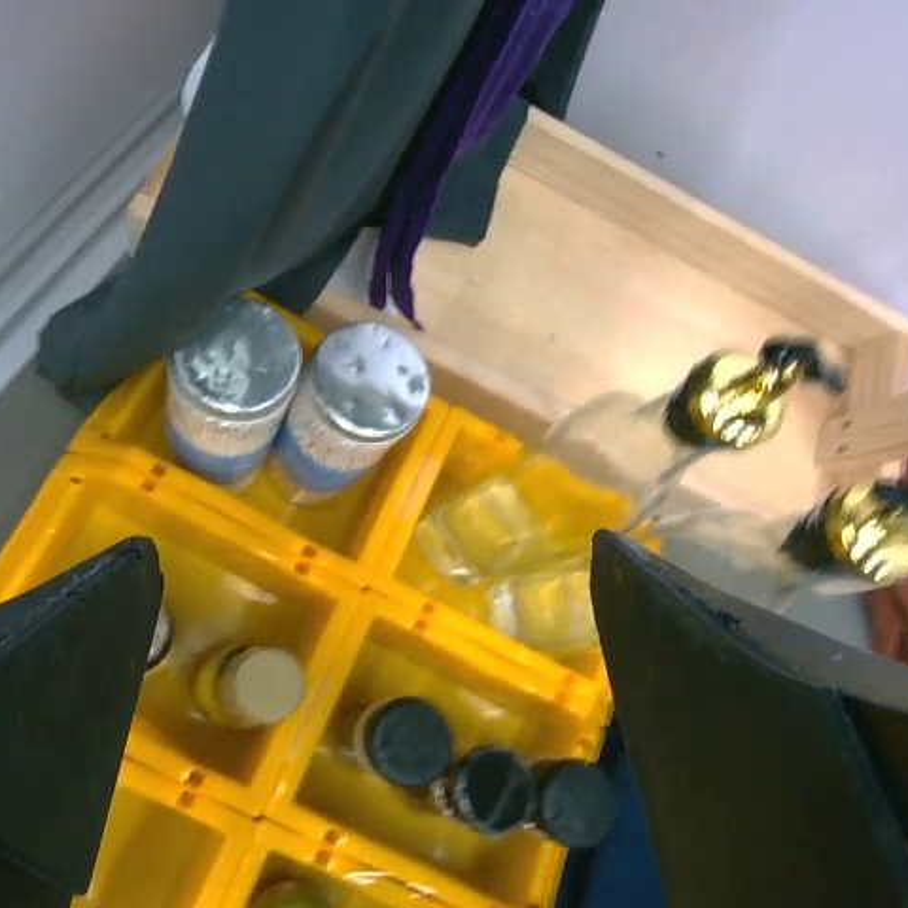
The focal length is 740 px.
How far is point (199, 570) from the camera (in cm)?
43.8
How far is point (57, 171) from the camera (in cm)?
52.1
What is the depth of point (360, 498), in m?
0.474
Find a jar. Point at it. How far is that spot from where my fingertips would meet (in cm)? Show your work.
Where the fingertips would meet: at (371, 551), depth ≈ 14.9 cm
Jar: at (233, 377), depth ≈ 32.2 cm
Forward = object depth − fingertip depth = 32.2 − 14.9 = 17.3 cm
Right of the fingertips ≈ -5.9 cm
Down from the fingertips ≈ -5.3 cm
Total distance = √(forward² + right² + down²) = √(17.3² + (-5.9)² + (-5.3)²) = 19.0 cm
